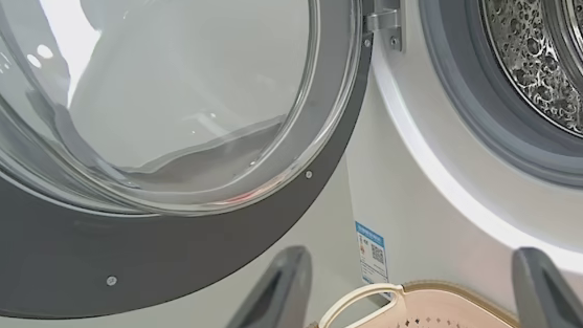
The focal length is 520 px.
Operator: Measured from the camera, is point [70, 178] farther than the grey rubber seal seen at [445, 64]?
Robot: no
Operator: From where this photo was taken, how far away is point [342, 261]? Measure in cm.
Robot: 90.7 centimeters
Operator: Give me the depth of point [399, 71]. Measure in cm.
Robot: 54.1 centimeters
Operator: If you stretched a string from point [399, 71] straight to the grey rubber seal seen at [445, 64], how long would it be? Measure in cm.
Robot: 5.6 centimeters
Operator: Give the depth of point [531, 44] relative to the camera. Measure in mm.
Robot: 439 millimeters
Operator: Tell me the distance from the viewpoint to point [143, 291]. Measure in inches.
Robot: 15.4 inches
